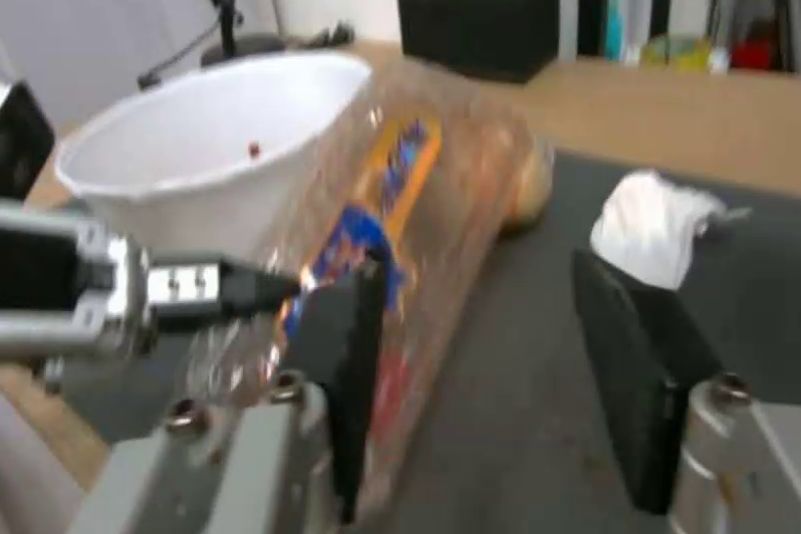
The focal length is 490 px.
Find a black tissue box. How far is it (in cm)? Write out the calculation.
Position in the image: (489, 29)
Endpoints: (401, 33), (558, 22)
Size in pixels = √((558 − 401)² + (33 − 22)²) = 157 px
True size ≈ 22.0 cm
Distance = focal length × true size ÷ size in pixels = 490 × 22.0 ÷ 157 = 68.7 cm
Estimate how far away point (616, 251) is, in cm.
34.9
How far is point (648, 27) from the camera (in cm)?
125.9
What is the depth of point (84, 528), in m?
0.06
